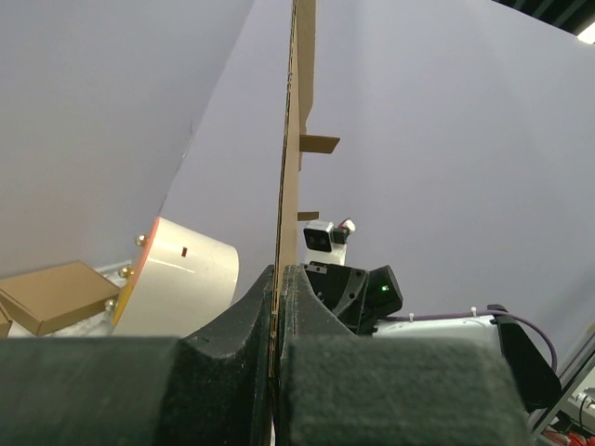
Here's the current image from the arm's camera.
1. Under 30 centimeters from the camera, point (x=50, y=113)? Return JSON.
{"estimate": false}
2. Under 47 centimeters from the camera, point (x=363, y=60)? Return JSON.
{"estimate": false}
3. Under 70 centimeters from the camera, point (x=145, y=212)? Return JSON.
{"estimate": false}
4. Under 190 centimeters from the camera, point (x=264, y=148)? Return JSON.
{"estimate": true}
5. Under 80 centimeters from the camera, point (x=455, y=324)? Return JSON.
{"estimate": true}
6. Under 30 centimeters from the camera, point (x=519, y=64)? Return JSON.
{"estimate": false}
